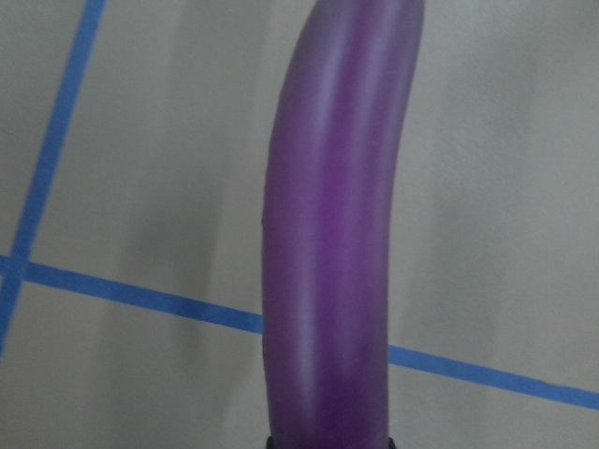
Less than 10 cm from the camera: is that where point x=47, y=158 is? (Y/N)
N.

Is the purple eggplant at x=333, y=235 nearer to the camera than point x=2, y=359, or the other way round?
The purple eggplant at x=333, y=235.

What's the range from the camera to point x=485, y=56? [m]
0.261 m.

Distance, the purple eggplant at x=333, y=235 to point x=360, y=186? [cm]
1.3 cm.

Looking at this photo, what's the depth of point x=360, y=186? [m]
0.099 m.

